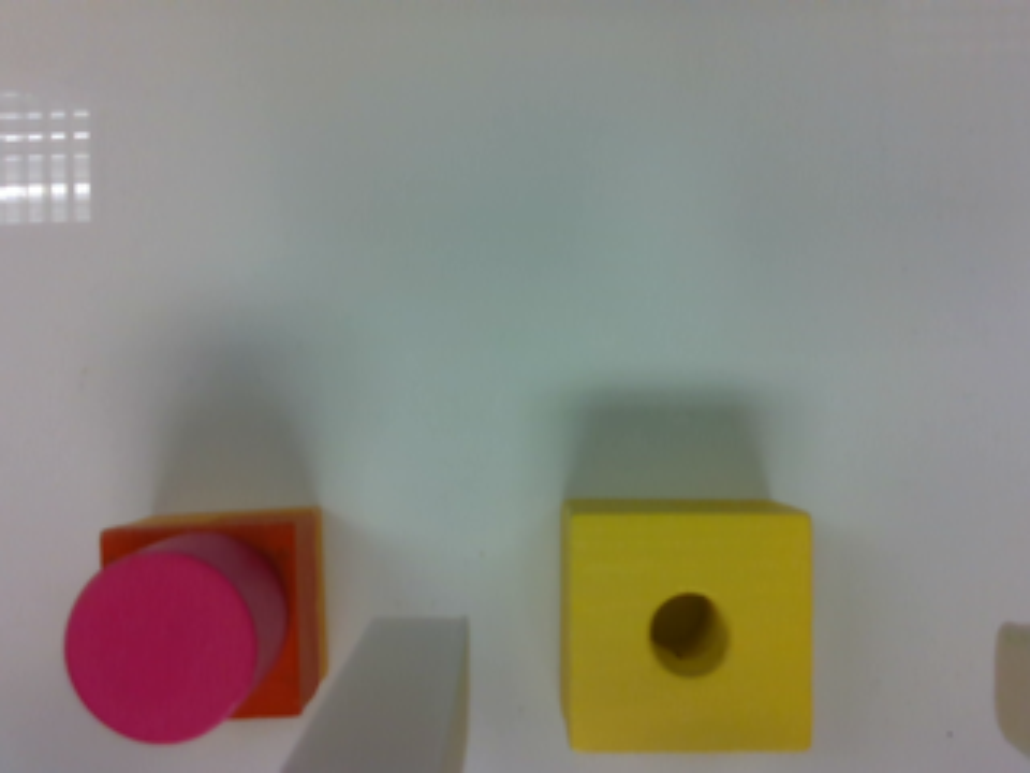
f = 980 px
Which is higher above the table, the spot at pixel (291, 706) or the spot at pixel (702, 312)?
The spot at pixel (291, 706) is higher.
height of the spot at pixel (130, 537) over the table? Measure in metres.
Its height is 0.028m.
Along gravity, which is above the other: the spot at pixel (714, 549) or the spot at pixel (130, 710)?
The spot at pixel (130, 710) is higher.
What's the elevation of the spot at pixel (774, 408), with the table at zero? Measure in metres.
It's 0.000m up.
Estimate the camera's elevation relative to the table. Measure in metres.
It's 0.234m up.
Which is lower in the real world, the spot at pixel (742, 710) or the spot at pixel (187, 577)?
The spot at pixel (742, 710) is lower.
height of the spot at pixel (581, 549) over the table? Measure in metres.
Its height is 0.029m.
